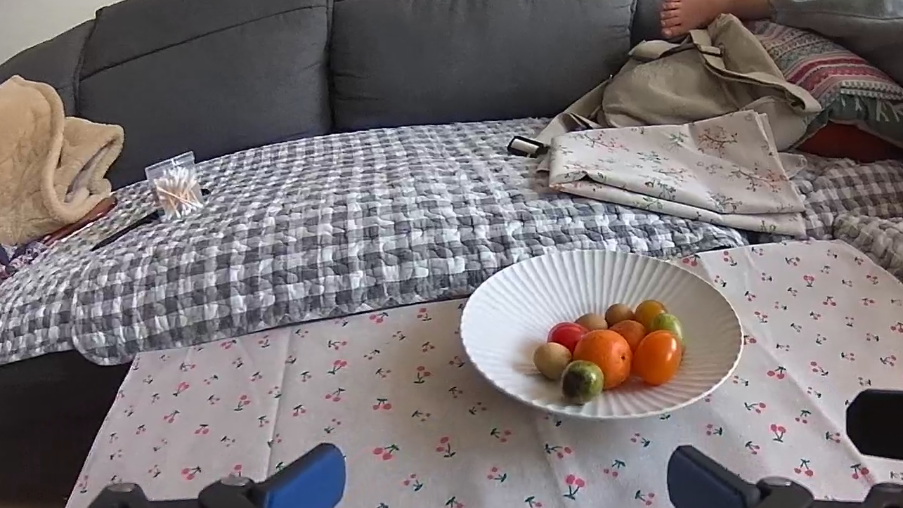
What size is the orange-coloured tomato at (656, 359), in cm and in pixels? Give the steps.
Actual span ≈ 3.8 cm
Opposite edges: (643, 380), (672, 334)
Span in the image = √((672 − 643)² + (380 − 334)²) = 54 px
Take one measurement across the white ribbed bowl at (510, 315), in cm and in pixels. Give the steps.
Actual span ≈ 21.1 cm
Opposite edges: (461, 335), (742, 335)
Span in the image = 742 − 461 = 281 px
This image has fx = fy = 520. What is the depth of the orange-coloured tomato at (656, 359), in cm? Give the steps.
Distance = focal length × actual span ÷ span in the image = 520 × 3.8 ÷ 54 = 36.6 cm
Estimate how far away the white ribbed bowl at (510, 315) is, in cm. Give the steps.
Distance = focal length × actual span ÷ span in the image = 520 × 21.1 ÷ 281 = 39.0 cm
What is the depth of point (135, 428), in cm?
36.4
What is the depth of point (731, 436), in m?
0.335
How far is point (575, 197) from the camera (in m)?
0.553
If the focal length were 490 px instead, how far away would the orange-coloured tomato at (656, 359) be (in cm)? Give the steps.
Distance = focal length × actual span ÷ span in the image = 490 × 3.8 ÷ 54 = 34.5 cm
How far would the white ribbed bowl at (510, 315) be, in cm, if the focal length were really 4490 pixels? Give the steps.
Distance = focal length × actual span ÷ span in the image = 4490 × 21.1 ÷ 281 = 337.1 cm
